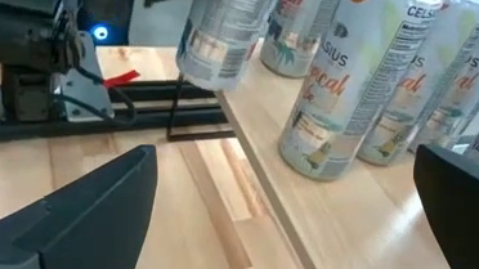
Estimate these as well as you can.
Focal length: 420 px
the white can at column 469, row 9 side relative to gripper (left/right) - right
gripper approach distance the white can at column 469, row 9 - 16.7 centimetres
